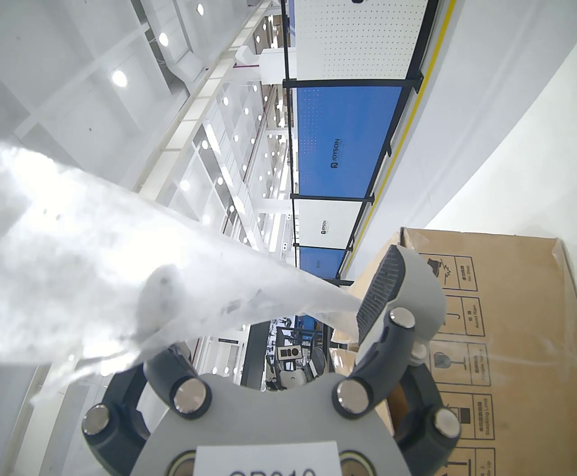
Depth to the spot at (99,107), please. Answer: 138.1 inches
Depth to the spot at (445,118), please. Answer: 52.9 inches
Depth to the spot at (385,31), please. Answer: 57.3 inches
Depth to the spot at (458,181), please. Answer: 48.3 inches
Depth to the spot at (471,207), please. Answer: 12.9 inches
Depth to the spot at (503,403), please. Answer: 5.9 inches
